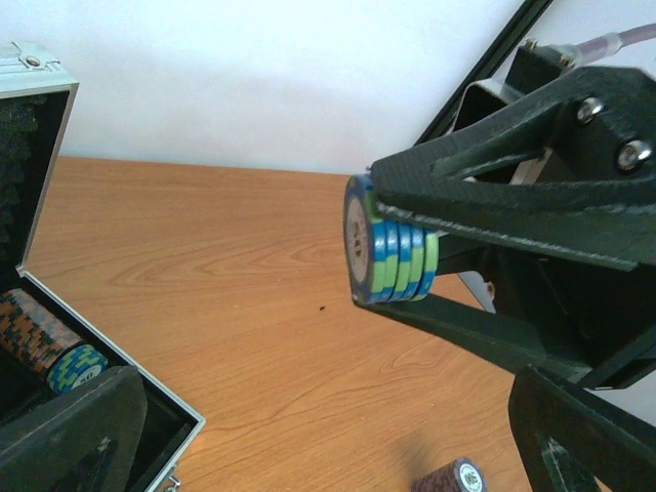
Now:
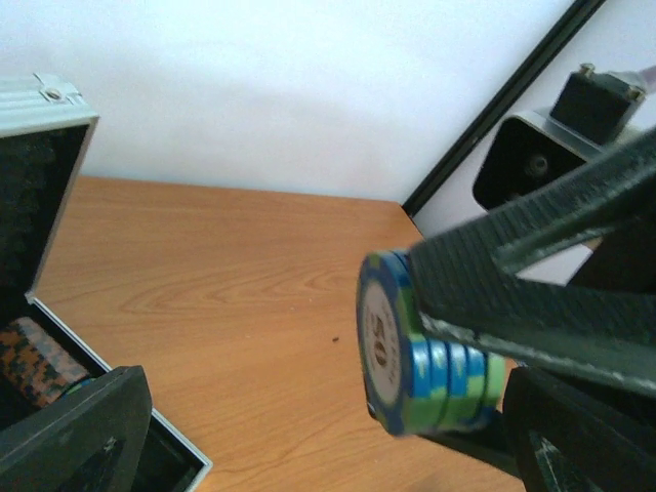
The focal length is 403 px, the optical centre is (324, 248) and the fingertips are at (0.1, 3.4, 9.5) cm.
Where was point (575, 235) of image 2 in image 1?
[497, 159]
